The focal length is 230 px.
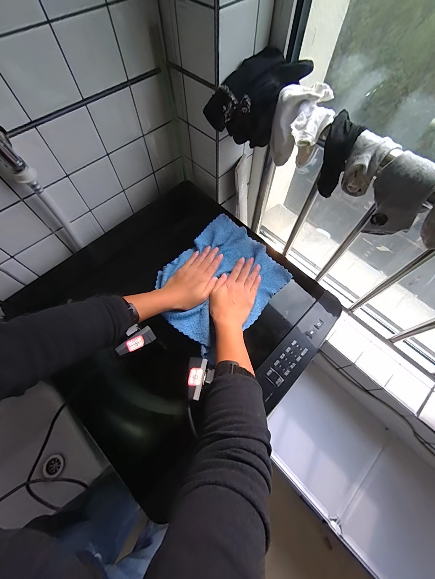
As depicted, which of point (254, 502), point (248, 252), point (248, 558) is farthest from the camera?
point (248, 252)

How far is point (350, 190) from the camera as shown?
1.444 feet

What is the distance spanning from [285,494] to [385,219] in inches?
47.97

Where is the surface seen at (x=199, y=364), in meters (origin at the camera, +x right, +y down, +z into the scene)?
(-0.029, 0.120, 0.373)

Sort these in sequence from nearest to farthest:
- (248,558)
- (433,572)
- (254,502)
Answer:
1. (248,558)
2. (254,502)
3. (433,572)

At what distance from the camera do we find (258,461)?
0.246 meters

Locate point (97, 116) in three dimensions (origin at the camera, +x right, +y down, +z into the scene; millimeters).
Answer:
(-247, -357, 483)

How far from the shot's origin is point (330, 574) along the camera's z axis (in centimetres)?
94.8

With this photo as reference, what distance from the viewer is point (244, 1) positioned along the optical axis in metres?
0.372

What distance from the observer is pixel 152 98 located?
1.692 feet

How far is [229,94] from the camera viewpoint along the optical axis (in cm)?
43.8

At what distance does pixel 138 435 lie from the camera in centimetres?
43.8

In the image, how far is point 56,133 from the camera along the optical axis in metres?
0.497

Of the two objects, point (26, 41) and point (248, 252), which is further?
point (248, 252)

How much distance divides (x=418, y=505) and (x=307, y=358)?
68.8 cm

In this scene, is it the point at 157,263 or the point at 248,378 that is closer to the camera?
the point at 248,378

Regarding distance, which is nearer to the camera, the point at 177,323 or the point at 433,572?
the point at 177,323

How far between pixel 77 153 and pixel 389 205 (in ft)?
2.195

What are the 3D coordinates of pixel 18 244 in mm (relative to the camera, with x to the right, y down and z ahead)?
(-435, -98, 514)

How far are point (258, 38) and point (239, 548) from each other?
0.704 meters

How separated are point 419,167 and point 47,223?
71.4 cm

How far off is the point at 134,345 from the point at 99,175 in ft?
1.484

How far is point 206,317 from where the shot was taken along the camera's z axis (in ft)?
1.609
